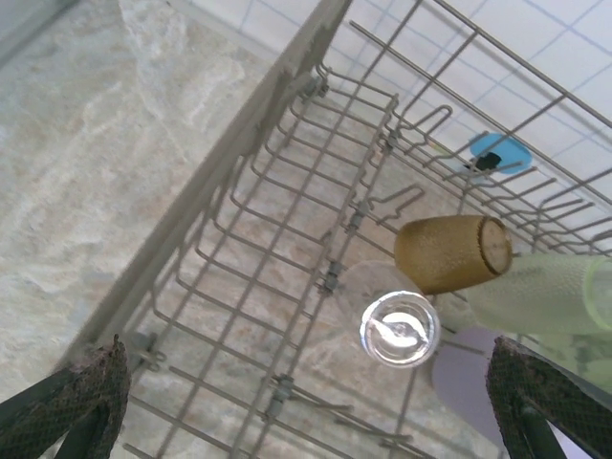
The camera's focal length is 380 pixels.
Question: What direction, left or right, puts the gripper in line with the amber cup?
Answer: Right

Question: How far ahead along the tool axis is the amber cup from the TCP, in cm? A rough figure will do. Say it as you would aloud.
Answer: Twenty centimetres

